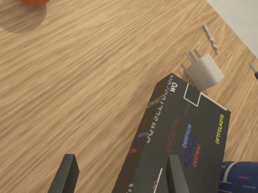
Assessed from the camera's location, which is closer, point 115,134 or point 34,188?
point 34,188

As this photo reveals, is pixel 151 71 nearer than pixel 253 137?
Yes

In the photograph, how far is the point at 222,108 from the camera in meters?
0.246

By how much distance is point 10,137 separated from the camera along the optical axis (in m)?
0.178

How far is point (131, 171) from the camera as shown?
18.2 cm

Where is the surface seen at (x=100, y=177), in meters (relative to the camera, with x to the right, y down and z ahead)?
(-0.031, 0.089, 0.198)

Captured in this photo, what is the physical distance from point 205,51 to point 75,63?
0.759 ft

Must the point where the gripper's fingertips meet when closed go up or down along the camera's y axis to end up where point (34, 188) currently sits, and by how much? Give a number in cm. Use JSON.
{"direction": "down", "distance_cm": 3.6}

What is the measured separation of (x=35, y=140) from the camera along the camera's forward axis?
185 mm

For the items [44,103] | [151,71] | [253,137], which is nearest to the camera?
[44,103]

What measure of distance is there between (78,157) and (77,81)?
87 mm

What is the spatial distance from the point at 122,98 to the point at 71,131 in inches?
2.98

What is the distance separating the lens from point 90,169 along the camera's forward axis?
0.646 feet

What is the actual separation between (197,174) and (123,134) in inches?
3.69

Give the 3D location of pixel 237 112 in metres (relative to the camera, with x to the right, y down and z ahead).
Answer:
(0.187, 0.027, 0.314)

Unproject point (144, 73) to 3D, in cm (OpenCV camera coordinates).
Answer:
(2.2, -3.3, 26.2)

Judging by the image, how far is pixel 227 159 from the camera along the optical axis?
0.897ft

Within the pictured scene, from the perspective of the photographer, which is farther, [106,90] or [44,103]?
[106,90]

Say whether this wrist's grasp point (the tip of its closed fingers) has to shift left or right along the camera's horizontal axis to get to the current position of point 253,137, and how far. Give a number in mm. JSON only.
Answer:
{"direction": "right", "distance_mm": 216}

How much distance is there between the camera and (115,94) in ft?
0.771

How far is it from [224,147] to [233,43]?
244 mm

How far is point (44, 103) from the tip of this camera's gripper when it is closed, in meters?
0.114

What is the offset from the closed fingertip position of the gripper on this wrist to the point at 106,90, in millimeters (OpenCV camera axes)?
(-23, -59, 93)

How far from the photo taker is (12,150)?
17.5 centimetres

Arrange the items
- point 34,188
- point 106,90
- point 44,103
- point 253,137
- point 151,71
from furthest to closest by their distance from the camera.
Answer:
point 253,137
point 151,71
point 106,90
point 44,103
point 34,188

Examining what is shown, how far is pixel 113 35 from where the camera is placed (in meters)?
0.262
